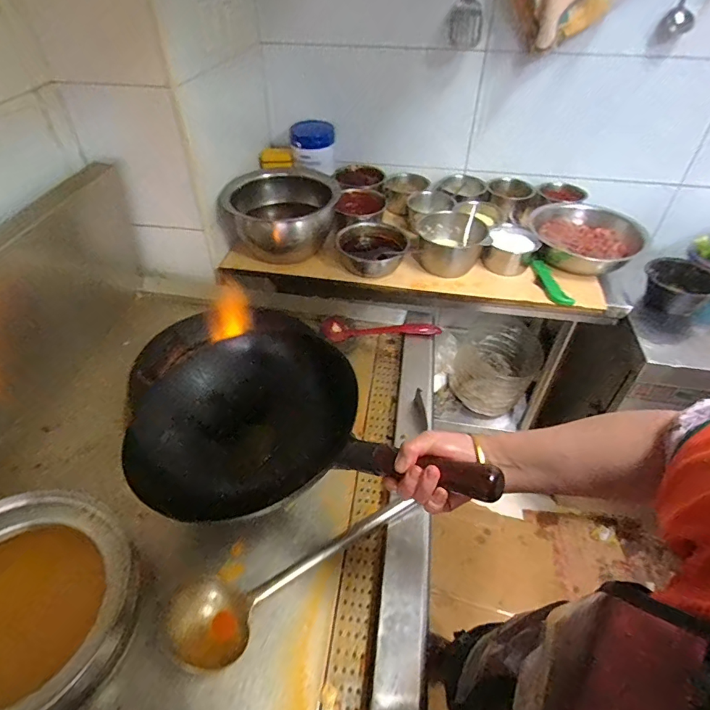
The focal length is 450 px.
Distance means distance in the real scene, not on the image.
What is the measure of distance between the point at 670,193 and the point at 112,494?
1578mm

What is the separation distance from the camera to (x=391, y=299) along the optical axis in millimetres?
1154

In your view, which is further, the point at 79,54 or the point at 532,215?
the point at 532,215

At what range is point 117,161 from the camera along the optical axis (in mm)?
987

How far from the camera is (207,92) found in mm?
1209

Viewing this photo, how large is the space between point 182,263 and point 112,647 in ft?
2.74

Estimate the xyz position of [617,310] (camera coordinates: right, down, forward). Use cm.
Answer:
(61.9, -10.5, 106.8)

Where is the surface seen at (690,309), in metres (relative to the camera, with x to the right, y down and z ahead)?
(0.792, -0.107, 1.071)

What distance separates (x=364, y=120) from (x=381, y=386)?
102.8cm

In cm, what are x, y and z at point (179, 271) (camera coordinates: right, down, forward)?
(-45.2, -21.3, 114.9)

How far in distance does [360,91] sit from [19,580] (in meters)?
1.50

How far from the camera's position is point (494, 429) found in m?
1.58

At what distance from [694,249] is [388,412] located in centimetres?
87.0

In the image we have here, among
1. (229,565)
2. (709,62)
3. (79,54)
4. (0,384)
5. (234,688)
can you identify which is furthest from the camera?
(709,62)

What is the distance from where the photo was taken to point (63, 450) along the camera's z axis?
80.6 cm

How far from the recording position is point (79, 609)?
26.71 inches

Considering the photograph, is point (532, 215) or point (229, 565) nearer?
point (229, 565)

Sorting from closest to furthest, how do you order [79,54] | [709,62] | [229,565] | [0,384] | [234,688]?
1. [234,688]
2. [229,565]
3. [79,54]
4. [0,384]
5. [709,62]

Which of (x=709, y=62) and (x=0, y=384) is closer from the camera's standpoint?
(x=0, y=384)

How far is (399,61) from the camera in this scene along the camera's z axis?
1281 millimetres

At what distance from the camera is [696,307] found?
108.0cm

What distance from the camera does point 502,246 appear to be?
1088mm

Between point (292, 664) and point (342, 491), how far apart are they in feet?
0.86
